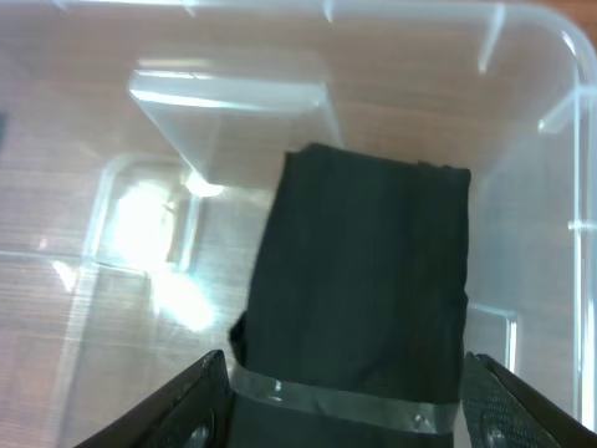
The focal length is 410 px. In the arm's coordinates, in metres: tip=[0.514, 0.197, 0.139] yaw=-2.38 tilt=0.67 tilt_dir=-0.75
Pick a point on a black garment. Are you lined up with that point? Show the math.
Black garment: pixel (351, 324)
Going straight down, the gripper lands at: (363, 346)
Offset right in the image ≈ -0.006 m
Offset up in the image ≈ 0.010 m
Image right, in the arm's axes = (cos(yaw), sin(yaw)) = (cos(-2.38), sin(-2.38)) = (-0.724, -0.690)
Image up, in the arm's axes = (-sin(yaw), cos(yaw)) = (0.690, -0.724)
Move = offset right * image right + offset up * image up = -0.006 * (-0.724, -0.690) + 0.010 * (0.690, -0.724) = (0.011, -0.003) m
New position = tip + move = (0.514, 0.197) + (0.011, -0.003) = (0.525, 0.194) m
Distance to move = sqrt(0.011^2 + (-0.003)^2) = 0.011 m
Lined up (within 0.02 m)? 0.011 < 0.02, so yes
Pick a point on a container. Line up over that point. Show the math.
Container: pixel (154, 95)
Going straight down, the gripper lands at: (363, 346)
Offset right in the image ≈ -0.095 m
Offset up in the image ≈ 0.110 m
Image right, in the arm's axes = (cos(yaw), sin(yaw)) = (cos(-2.38), sin(-2.38)) = (-0.724, -0.690)
Image up, in the arm's axes = (-sin(yaw), cos(yaw)) = (0.690, -0.724)
Move = offset right * image right + offset up * image up = -0.095 * (-0.724, -0.690) + 0.110 * (0.690, -0.724) = (0.145, -0.014) m
New position = tip + move = (0.514, 0.197) + (0.145, -0.014) = (0.659, 0.183) m
Distance to move = sqrt(0.145^2 + (-0.014)^2) = 0.146 m
Lined up to begin with (within 0.02 m)? 0.146 >= 0.02, so no
